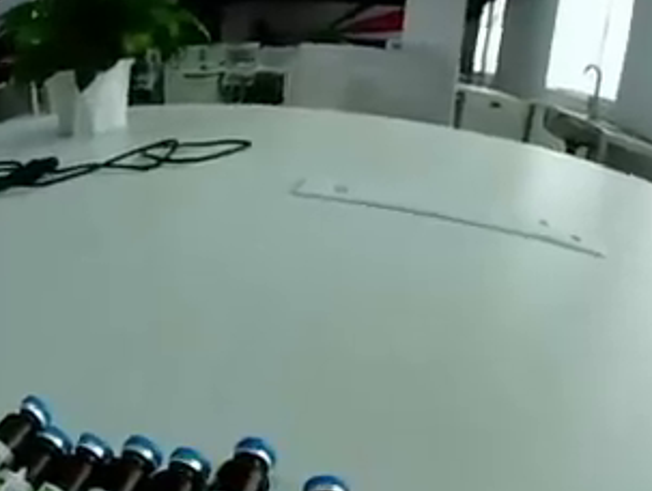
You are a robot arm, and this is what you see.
* **distance from camera to the plant near 95,24 (mm):** 610
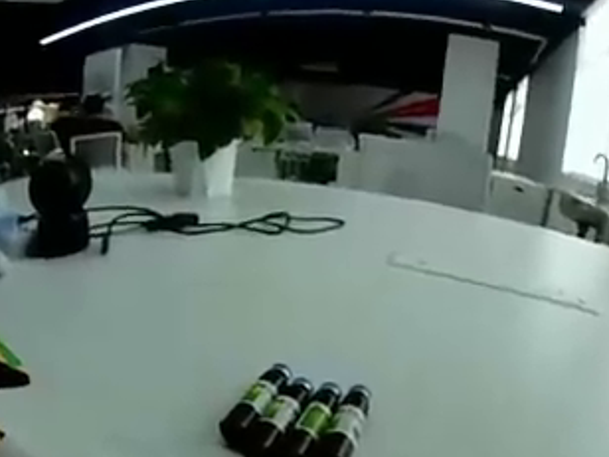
* **distance from camera to the white table near 515,359 (mm):** 318
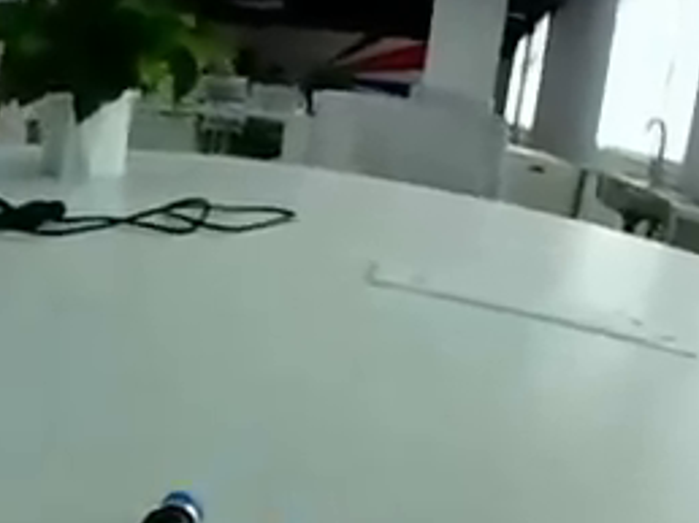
* **distance from camera to the desk near 573,459 (mm):** 250
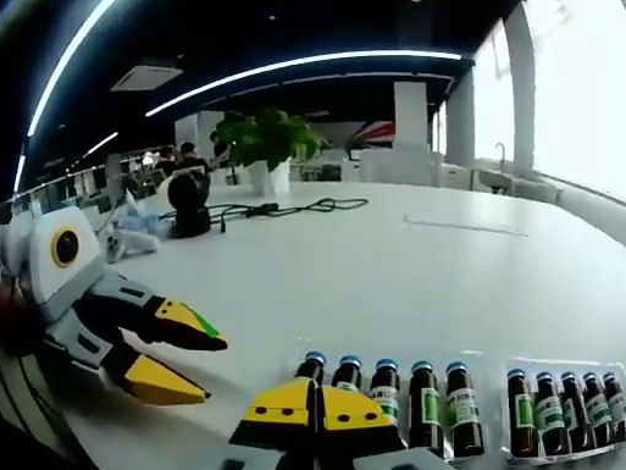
* **distance from camera to the spot at pixel 444,393 (mm):** 129
